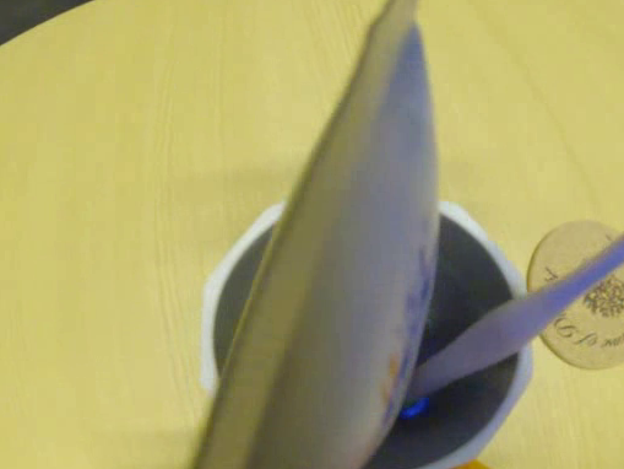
Of the two, the spot at (471, 271) and the spot at (316, 122), which one is farther back? Format: JSON
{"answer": "spot at (316, 122)"}

Could you check which is nearer to the camera, the spot at (537, 384) or the spot at (145, 230)? Format: JSON
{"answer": "spot at (537, 384)"}

camera to the spot at (611, 449) distance pls
In centimeters, please. Format: JSON
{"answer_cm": 15.5}

Depth to the spot at (109, 290), please. In centimeters, please. Format: JSON
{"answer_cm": 22.4}

depth from camera for the spot at (90, 395)
In centimeters, please. Format: JSON
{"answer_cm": 19.9}

